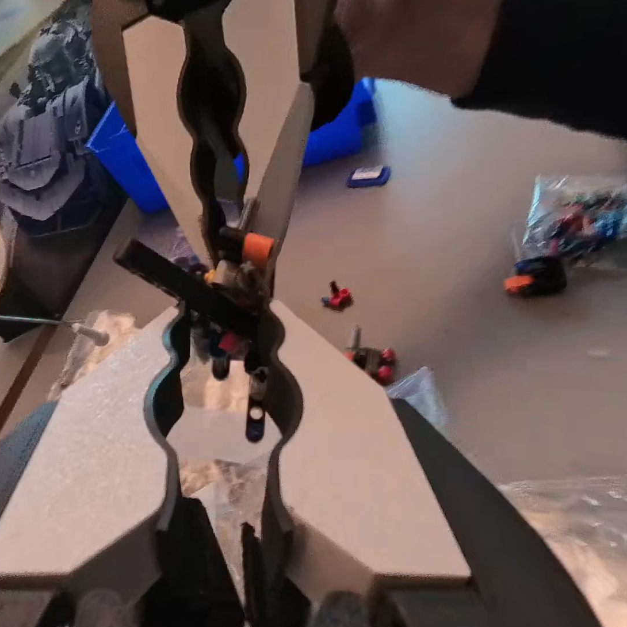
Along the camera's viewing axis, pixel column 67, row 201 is 493 mm out.
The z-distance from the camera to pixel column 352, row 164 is 495 mm.
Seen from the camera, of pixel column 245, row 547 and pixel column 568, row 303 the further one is pixel column 568, row 303.
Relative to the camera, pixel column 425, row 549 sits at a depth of 67 mm.
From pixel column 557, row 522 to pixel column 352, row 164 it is 367 mm.
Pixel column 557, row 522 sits 231 mm from the camera.
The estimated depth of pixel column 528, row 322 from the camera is 314 mm.
